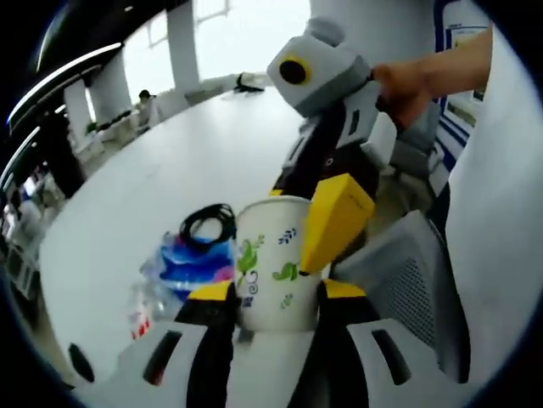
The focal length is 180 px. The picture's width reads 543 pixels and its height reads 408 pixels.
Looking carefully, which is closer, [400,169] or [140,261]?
[140,261]

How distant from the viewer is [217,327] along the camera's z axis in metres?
0.062

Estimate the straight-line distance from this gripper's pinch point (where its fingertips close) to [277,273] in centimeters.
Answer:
3.6

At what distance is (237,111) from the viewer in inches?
35.35

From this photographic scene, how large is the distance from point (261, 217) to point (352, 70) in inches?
4.71

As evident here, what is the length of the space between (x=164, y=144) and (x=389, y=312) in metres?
0.912

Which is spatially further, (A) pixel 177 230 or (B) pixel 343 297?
(A) pixel 177 230

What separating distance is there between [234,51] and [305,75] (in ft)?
8.875

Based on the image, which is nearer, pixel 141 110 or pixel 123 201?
pixel 123 201

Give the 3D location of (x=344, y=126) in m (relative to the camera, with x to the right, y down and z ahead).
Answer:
(0.043, -0.049, 0.102)

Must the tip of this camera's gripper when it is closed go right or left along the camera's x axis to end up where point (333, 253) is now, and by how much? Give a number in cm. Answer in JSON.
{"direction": "right", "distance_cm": 3.2}

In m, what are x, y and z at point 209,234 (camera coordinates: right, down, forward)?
(-0.125, 0.057, 0.314)

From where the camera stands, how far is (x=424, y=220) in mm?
132

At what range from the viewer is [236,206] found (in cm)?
36.5

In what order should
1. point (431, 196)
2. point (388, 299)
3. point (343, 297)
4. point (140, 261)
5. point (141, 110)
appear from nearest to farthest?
point (343, 297)
point (388, 299)
point (140, 261)
point (431, 196)
point (141, 110)

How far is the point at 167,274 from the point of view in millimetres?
225

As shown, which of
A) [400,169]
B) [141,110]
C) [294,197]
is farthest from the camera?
[141,110]

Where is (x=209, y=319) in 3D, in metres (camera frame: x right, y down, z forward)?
(-0.031, 0.053, 0.066)

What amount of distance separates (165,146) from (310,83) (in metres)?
0.751

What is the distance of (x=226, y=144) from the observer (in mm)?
586

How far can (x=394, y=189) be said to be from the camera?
140.6 cm

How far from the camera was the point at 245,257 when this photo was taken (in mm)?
102

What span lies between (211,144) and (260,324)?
619 millimetres

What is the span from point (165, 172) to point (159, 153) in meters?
0.206

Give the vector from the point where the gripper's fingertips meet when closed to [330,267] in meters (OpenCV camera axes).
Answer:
(0.087, 0.052, 0.144)

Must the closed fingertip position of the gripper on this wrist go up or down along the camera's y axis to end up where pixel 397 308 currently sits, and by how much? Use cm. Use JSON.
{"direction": "down", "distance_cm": 6.2}

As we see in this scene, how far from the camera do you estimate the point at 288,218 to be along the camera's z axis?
0.341 feet
